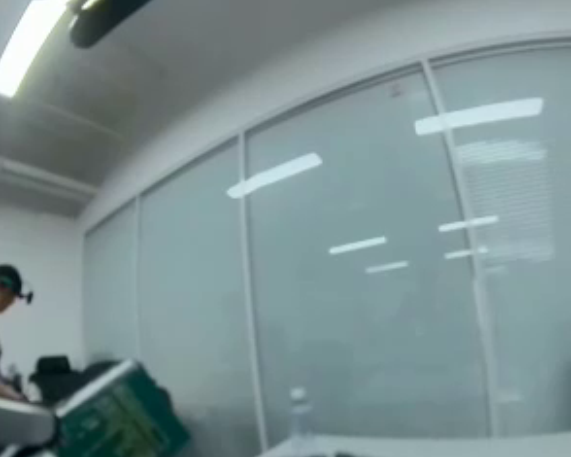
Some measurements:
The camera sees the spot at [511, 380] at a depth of 75.5 centimetres.
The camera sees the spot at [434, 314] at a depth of 99.4 centimetres.
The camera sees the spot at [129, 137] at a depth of 298.6 centimetres.
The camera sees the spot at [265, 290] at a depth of 147.4 centimetres.
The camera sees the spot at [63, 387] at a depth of 224.8 centimetres.
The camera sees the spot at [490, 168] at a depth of 104.5 centimetres.
